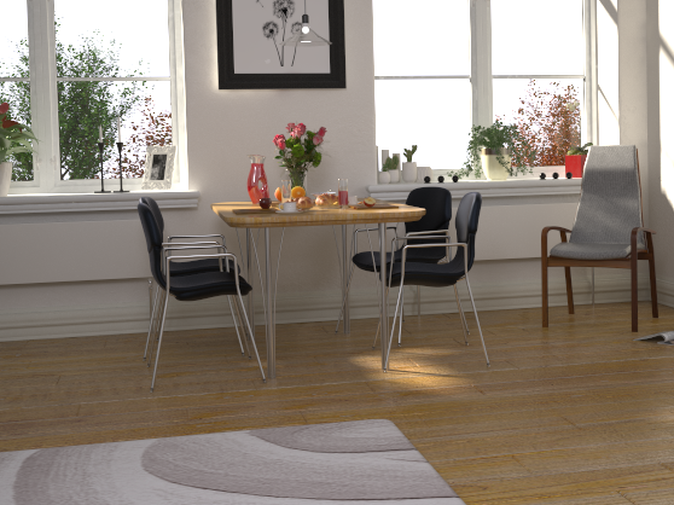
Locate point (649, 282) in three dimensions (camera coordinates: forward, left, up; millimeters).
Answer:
(6752, -2007, -194)

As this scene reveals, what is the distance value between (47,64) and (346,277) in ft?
7.22

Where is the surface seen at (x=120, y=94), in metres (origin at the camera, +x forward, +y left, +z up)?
(6.57, 1.30, 0.95)

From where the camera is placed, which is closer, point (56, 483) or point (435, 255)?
point (56, 483)

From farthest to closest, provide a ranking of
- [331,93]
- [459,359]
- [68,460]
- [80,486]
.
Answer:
[331,93], [459,359], [68,460], [80,486]

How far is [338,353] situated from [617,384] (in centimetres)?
152

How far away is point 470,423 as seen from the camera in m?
3.99

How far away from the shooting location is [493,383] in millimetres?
4623

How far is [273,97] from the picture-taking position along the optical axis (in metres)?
6.31

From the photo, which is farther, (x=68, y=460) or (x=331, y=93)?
(x=331, y=93)

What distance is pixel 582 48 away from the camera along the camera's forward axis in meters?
7.03

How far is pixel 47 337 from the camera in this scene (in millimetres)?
6218

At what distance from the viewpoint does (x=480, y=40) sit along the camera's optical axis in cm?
686

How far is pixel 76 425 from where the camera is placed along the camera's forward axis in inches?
166

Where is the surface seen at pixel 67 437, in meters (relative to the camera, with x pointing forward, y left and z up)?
(4.05, 0.97, -0.67)

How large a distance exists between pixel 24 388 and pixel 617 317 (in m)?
3.30

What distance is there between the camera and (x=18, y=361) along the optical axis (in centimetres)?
557

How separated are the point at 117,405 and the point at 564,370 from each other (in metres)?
1.95

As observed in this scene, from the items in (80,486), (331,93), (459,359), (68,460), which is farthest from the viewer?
(331,93)

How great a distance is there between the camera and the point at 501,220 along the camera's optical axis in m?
6.52

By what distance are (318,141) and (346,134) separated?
69 cm

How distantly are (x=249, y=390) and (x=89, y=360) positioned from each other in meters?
1.20

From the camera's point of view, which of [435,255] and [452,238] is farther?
[452,238]
